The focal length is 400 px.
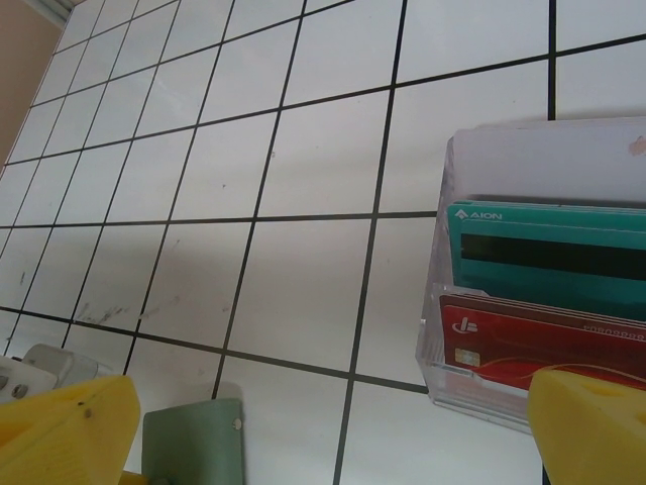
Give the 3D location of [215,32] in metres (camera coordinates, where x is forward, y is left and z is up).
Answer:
(0.422, 0.114, 0.228)

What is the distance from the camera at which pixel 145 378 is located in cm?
30.8

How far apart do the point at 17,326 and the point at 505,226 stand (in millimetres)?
489

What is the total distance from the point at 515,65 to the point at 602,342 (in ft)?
0.59

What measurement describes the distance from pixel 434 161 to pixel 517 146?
0.09m

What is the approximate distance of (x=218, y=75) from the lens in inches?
15.46

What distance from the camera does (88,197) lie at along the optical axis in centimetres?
43.9

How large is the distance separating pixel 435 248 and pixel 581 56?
0.512 ft

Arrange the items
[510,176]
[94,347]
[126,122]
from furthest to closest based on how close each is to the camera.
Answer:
1. [126,122]
2. [94,347]
3. [510,176]

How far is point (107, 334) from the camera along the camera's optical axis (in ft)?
1.14

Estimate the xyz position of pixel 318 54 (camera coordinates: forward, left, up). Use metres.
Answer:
(0.332, 0.004, 0.161)

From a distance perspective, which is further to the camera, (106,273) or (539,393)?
(106,273)

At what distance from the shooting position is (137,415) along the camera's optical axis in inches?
3.70

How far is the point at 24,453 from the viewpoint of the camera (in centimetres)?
6.2

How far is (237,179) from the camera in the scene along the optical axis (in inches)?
13.00

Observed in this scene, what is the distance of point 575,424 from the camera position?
75 millimetres

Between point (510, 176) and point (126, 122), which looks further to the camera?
point (126, 122)
